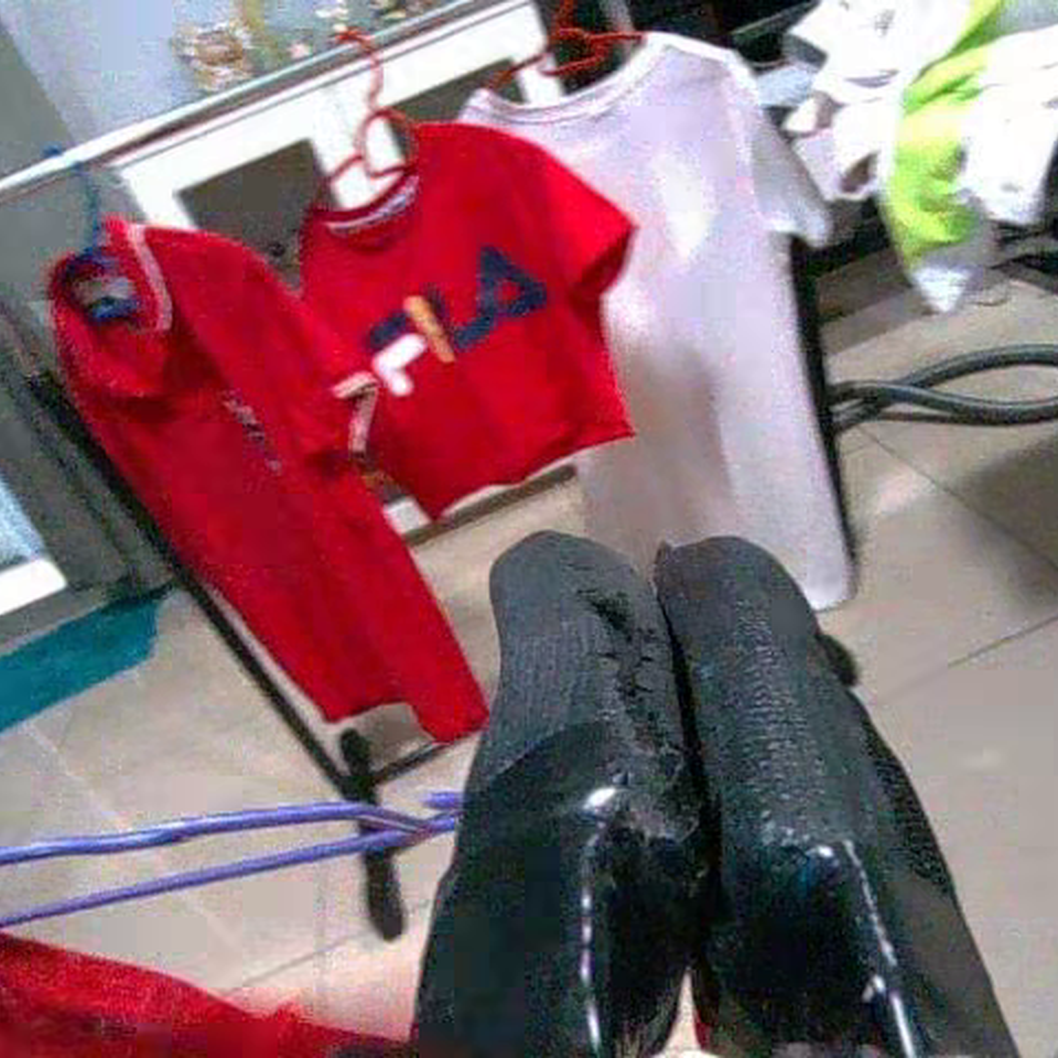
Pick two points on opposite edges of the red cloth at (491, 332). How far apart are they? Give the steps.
Physical size ≈ 35.0 cm
Endpoints: (415, 148), (545, 464)
Size in the image = √((545 − 415)² + (464 − 148)²) = 342 px
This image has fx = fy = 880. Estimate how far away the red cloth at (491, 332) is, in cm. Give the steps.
Distance from the camera = focal length × physical size / size in the image = 880 × 35.0 / 342 = 90.1 cm
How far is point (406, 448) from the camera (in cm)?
101.7
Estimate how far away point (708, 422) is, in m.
1.086
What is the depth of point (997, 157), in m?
0.586
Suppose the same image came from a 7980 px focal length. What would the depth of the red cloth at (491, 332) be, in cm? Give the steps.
Distance from the camera = focal length × physical size / size in the image = 7980 × 35.0 / 342 = 816.7 cm
